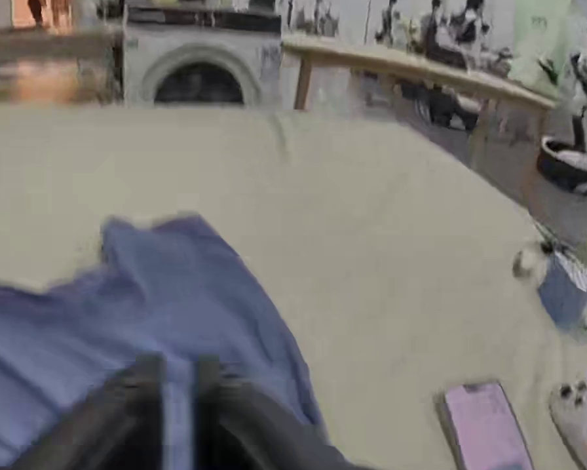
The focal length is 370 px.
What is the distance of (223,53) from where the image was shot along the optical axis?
4.021 ft

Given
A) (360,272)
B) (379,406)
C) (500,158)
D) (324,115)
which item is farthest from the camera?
(500,158)

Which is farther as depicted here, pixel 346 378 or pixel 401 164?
pixel 401 164

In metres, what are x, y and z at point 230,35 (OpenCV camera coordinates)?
(-0.193, -0.712, 1.194)

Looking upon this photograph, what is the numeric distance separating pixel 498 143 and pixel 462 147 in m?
0.902

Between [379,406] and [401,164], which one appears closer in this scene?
[379,406]

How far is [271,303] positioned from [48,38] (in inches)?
55.35

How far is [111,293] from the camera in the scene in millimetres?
313

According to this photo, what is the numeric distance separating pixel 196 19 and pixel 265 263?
1.088m

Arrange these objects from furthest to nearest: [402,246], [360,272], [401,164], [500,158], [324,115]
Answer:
1. [500,158]
2. [324,115]
3. [401,164]
4. [402,246]
5. [360,272]

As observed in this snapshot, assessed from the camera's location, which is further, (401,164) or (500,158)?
(500,158)

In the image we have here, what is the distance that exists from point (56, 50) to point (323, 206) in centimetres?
131.1

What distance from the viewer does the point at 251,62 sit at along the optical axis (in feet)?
4.182

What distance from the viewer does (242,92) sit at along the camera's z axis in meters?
1.344

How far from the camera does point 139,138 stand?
0.673 meters

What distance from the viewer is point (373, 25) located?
6691 mm

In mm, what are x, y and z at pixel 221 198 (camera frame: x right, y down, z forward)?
(-104, -53, 532)

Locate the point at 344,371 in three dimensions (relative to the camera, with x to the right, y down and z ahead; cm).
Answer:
(5.1, 12.2, 32.9)

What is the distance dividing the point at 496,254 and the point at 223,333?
468 millimetres

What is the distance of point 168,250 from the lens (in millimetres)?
385

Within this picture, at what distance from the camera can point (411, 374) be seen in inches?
13.39

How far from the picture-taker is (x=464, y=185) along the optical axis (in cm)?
79.3

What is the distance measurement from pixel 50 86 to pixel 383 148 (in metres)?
1.609
